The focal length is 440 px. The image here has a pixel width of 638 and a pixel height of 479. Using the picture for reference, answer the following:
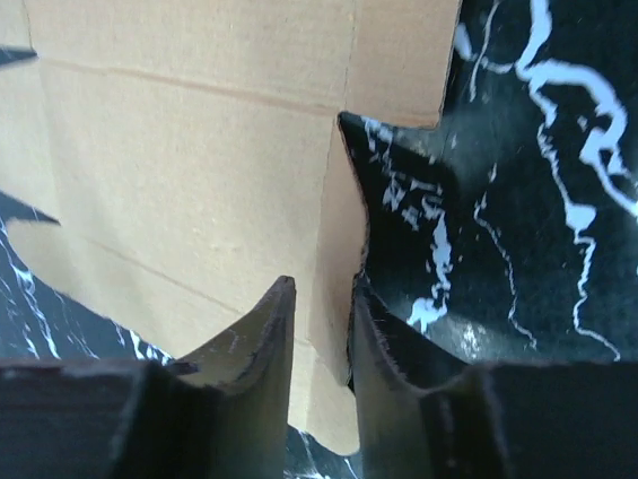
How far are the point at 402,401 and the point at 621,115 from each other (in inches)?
3.59

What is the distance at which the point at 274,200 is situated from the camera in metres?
0.166

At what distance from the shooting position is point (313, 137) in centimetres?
14.9

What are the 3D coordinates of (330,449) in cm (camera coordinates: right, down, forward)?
(0.5, 9.2, 19.3)

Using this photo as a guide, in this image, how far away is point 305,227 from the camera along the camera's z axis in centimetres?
16.3

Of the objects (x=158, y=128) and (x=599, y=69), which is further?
(x=158, y=128)

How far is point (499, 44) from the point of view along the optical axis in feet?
0.373

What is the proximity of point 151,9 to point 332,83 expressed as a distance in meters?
0.086

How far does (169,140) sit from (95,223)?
0.265 ft

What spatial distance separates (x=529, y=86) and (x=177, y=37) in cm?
12.7

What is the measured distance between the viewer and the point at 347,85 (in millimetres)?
138

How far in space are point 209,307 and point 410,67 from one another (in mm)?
137

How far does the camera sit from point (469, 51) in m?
0.118

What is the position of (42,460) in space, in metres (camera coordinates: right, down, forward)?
(-0.019, 0.015, 0.030)

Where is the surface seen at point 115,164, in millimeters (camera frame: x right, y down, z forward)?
(-97, -36, 211)

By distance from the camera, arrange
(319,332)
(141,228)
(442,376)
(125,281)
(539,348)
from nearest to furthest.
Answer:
1. (442,376)
2. (539,348)
3. (319,332)
4. (141,228)
5. (125,281)

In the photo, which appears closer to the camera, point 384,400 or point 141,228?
point 384,400

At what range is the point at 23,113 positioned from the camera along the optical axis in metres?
0.242

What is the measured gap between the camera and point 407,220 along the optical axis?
0.469ft

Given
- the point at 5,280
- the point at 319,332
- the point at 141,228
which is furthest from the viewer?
the point at 5,280

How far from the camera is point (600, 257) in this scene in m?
0.116

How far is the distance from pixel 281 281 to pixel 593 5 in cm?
11.1

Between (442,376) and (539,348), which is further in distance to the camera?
(539,348)
